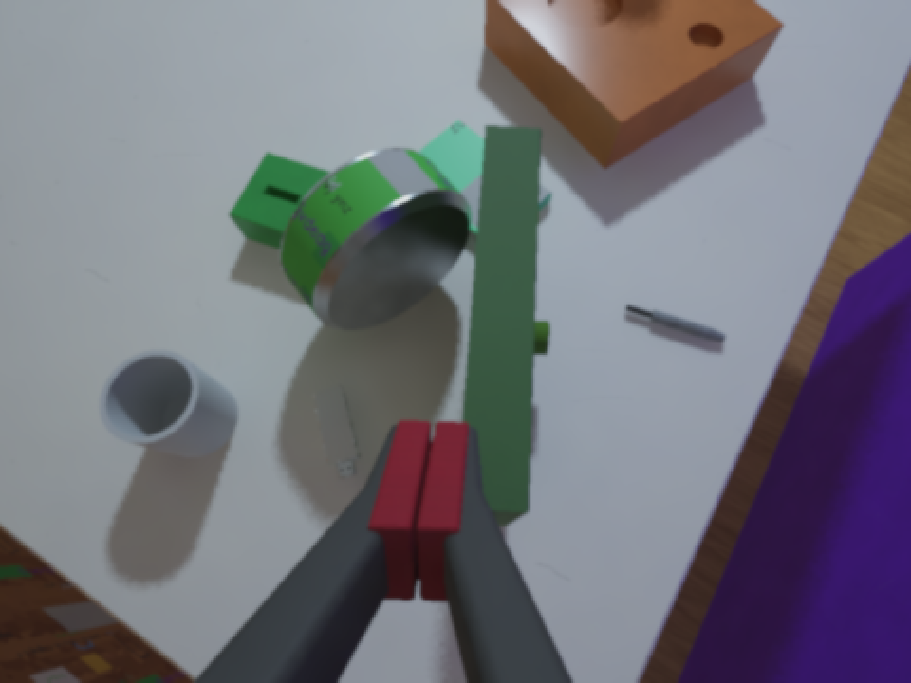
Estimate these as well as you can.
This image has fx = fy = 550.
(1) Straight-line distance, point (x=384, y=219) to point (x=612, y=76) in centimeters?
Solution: 16.9
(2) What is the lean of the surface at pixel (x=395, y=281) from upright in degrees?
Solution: 0
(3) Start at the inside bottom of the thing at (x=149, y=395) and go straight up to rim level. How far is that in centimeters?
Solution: 4.1
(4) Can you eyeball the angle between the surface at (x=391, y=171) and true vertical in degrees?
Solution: 70
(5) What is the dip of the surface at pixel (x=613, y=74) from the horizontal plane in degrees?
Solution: 0
